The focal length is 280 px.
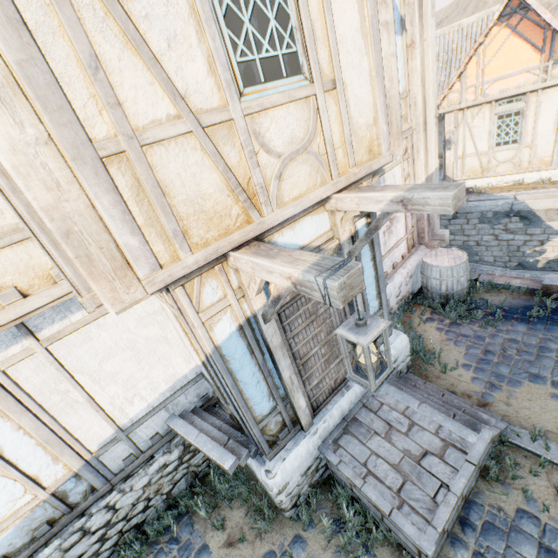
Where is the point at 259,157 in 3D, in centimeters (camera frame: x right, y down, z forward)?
(-18, -111, 255)

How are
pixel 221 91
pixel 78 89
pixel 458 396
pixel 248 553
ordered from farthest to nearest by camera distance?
pixel 458 396, pixel 248 553, pixel 221 91, pixel 78 89

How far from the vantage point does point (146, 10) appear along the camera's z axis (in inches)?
71.9

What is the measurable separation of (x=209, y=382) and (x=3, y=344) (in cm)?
255

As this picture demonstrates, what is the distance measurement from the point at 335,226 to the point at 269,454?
10.4ft

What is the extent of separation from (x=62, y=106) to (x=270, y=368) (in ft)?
10.1

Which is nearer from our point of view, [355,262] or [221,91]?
[355,262]

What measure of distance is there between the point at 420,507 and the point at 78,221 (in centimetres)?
438

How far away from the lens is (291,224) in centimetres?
321

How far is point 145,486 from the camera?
14.1 ft

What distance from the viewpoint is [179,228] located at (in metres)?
2.22

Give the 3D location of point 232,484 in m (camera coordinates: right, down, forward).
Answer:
(-0.75, 3.31, 4.50)

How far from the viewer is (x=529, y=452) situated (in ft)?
12.8

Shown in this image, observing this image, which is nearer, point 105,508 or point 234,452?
point 234,452

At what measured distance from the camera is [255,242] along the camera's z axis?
8.59ft

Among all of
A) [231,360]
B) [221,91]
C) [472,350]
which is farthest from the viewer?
[472,350]

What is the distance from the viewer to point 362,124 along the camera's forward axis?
328 cm

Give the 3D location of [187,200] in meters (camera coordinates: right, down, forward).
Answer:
(-0.74, -0.63, 2.25)

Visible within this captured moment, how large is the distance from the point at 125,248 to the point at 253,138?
143 cm

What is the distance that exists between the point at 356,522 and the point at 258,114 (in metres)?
5.03

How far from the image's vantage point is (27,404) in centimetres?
331

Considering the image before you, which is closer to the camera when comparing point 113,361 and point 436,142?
point 113,361

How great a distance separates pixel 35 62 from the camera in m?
1.55
